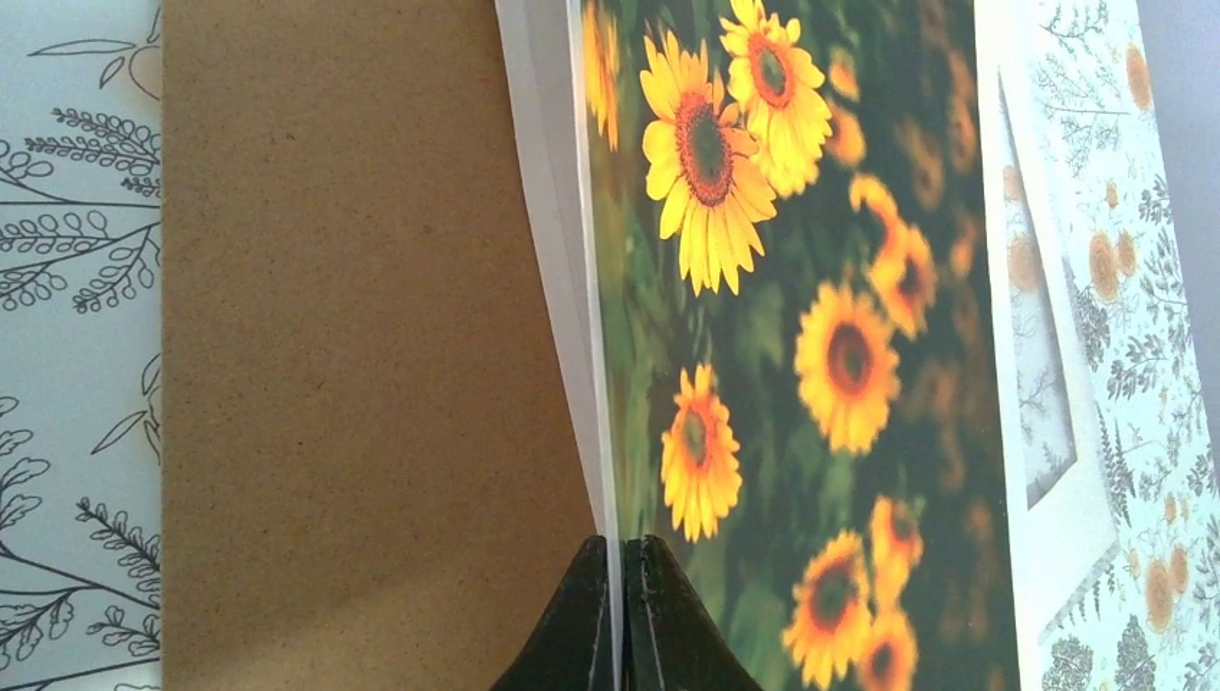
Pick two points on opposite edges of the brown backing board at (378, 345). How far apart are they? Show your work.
Actual size ≈ 7.5 cm
Edge pixels: (164, 345), (553, 345)
Size in pixels = 553 − 164 = 389 px
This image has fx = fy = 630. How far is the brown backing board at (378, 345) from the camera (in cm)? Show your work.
Depth = focal length × actual size ÷ size in pixels = 630 × 7.5 ÷ 389 = 12.1 cm
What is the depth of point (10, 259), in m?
0.098
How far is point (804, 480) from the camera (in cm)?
18.7
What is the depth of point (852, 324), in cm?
20.9
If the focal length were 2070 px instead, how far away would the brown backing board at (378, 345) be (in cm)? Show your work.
Depth = focal length × actual size ÷ size in pixels = 2070 × 7.5 ÷ 389 = 39.9 cm
